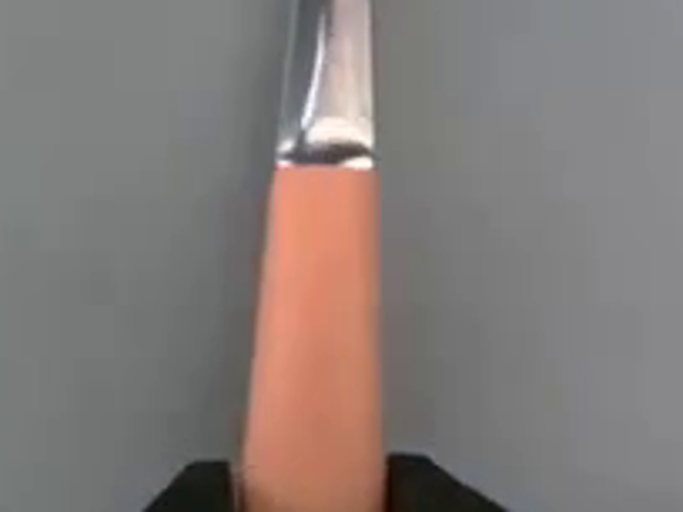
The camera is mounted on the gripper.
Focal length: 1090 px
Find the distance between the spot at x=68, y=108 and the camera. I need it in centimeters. 11.8
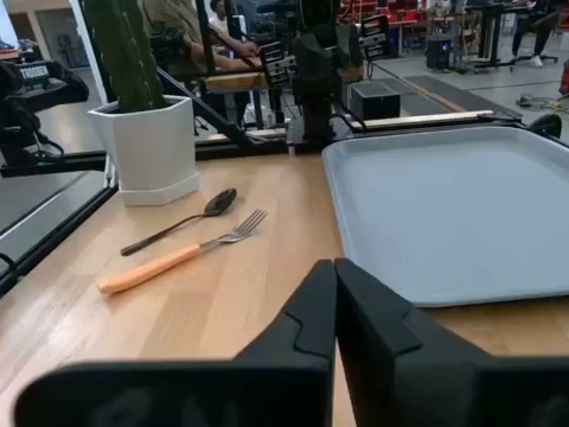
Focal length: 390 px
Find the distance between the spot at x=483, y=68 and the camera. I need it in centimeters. 477.4
